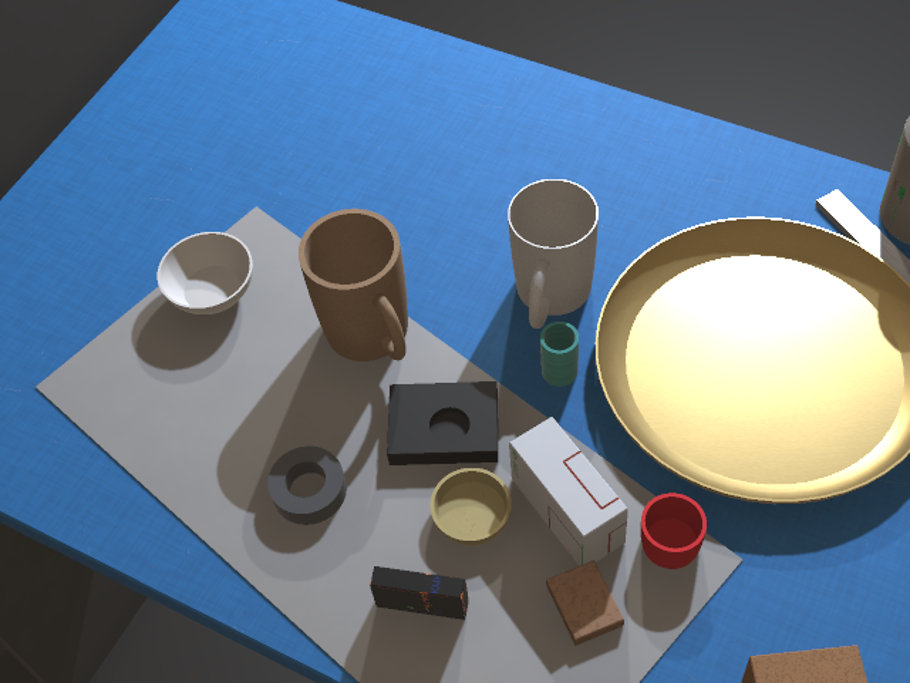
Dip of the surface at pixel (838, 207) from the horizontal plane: 1°
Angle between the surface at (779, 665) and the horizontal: 0°
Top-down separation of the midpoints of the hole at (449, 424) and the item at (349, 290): 13.3 centimetres
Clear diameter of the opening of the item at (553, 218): 7.0 centimetres
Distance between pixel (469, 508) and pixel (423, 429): 7.6 centimetres
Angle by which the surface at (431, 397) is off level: 0°
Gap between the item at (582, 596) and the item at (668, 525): 3.8 centimetres
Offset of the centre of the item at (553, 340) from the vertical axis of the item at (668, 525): 17.6 centimetres
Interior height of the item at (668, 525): 3.3 centimetres
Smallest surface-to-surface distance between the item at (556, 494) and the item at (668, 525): 1.0 centimetres
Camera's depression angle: 56°
